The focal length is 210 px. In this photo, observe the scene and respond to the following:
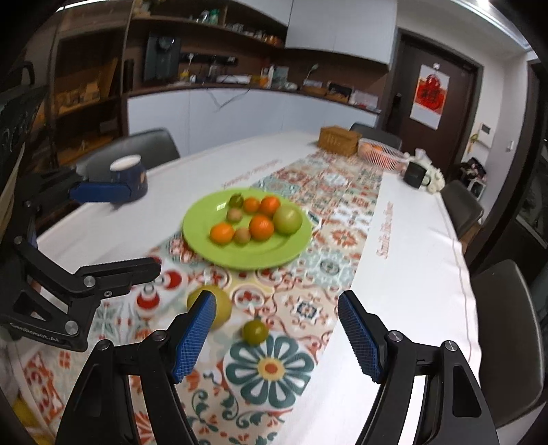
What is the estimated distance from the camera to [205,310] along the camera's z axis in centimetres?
10.4

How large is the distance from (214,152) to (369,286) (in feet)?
2.094

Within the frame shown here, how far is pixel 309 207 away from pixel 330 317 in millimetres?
262

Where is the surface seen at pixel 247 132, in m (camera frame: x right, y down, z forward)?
(-0.242, -0.827, 1.546)

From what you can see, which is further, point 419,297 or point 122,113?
point 122,113

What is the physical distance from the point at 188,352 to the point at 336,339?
20.3 cm

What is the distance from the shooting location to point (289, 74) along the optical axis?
1846 mm

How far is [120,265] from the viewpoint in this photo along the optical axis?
0.093m

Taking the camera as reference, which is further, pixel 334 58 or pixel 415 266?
pixel 334 58

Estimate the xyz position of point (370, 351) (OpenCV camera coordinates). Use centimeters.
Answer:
(3.9, 4.9, 7.3)

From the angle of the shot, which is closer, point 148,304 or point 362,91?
point 148,304

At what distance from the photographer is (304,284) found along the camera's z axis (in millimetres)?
291

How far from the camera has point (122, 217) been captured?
13.58 inches

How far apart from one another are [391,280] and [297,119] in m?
1.978

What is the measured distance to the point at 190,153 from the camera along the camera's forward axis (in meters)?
1.178

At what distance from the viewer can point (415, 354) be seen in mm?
60

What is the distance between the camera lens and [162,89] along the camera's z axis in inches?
30.34

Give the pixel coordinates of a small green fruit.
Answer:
(255, 331)
